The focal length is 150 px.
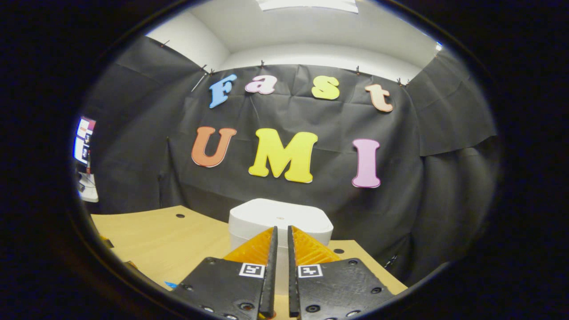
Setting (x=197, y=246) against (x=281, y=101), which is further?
(x=281, y=101)

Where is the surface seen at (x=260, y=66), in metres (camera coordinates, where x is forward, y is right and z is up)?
(0.936, -0.226, 0.963)

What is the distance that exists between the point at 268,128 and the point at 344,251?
2.839ft

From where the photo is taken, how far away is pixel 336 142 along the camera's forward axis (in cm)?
74.0

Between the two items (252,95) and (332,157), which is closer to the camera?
(332,157)

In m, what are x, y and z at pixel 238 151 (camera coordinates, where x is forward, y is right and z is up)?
(0.794, -0.277, 0.083)

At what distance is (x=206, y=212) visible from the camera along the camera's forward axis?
2.448 feet

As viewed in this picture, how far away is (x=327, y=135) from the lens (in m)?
0.755

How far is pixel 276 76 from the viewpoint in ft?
2.970

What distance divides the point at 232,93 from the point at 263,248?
3.642 feet

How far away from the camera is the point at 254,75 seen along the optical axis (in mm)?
916

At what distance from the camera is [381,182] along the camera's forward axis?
64.7 cm

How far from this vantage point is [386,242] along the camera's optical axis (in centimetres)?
56.2

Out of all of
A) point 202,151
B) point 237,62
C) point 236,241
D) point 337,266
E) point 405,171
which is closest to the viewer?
point 337,266

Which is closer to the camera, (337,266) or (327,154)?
(337,266)

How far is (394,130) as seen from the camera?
658 millimetres

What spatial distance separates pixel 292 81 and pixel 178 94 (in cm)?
93.6

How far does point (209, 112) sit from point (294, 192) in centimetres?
86.6

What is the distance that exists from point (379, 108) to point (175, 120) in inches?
58.08

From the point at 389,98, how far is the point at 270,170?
0.994 m

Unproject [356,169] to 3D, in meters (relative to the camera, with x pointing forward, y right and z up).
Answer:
(0.680, 0.366, -0.031)

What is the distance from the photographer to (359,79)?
784mm

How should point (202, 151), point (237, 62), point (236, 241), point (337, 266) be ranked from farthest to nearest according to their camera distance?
1. point (237, 62)
2. point (202, 151)
3. point (236, 241)
4. point (337, 266)
